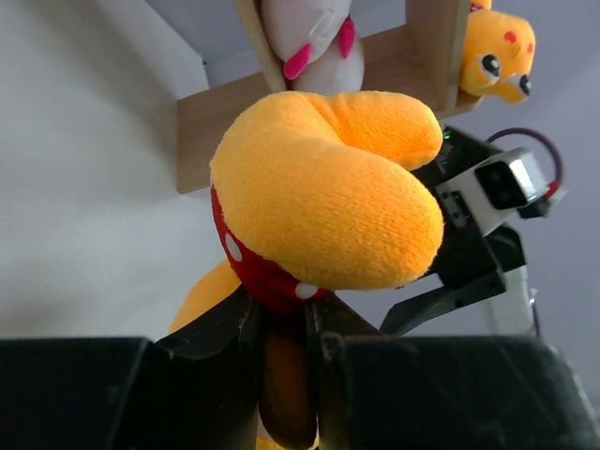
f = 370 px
The surface at <413, 203> sits 7 centimetres from the camera.
Of the surface at <373, 187> and the surface at <329, 66>, the one sitting further away is the surface at <329, 66>.
The surface at <511, 319> has a depth from the camera of 44 centimetres.
Comparing the surface at <31, 291> with the surface at <351, 270>, the nearer to the camera is the surface at <351, 270>.
From the viewpoint of this photo, the surface at <352, 29> is 41 centimetres away.
